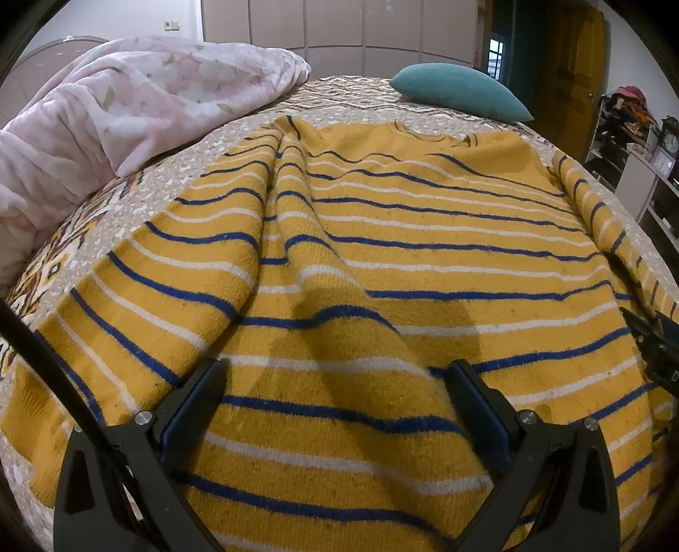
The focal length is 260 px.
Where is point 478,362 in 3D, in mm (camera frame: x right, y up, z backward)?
(64, -36, -101)

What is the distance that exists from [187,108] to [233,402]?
503mm

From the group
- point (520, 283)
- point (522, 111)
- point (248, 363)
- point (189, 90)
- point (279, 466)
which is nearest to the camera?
point (279, 466)

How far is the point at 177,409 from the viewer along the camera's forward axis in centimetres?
6.7

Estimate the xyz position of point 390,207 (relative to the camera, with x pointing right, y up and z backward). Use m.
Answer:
(0.039, 0.056, -0.180)

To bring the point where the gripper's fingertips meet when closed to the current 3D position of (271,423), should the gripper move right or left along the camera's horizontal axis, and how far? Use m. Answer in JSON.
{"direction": "left", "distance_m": 0.025}

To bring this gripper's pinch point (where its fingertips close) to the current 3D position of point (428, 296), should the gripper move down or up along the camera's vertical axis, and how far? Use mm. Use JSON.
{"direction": "up", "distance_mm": 28}

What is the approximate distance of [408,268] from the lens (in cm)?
14.2

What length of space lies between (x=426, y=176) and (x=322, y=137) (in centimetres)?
13.7

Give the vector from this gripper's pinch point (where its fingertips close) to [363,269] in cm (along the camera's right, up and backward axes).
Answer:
(1.5, 4.3, -1.2)

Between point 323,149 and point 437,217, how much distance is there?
5.72 inches

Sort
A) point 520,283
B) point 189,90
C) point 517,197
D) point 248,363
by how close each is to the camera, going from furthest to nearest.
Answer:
1. point 189,90
2. point 517,197
3. point 520,283
4. point 248,363

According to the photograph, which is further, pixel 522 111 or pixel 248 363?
pixel 522 111

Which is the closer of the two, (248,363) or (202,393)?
(202,393)

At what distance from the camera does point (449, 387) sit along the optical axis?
0.307ft

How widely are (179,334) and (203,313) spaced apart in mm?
15

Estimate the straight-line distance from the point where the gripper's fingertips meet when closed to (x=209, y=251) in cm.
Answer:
9.3

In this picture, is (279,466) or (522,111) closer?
(279,466)

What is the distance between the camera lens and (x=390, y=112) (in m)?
0.432

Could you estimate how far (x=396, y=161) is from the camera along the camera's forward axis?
0.220 meters

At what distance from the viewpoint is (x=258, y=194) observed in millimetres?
174

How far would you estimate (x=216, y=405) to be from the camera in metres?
0.089

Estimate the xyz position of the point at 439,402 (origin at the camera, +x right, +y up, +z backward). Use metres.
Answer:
(0.031, -0.036, -0.069)

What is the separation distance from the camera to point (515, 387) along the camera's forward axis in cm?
8.9

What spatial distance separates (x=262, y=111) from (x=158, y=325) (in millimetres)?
618

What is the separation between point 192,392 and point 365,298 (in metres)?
0.074

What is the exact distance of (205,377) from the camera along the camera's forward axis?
0.284ft
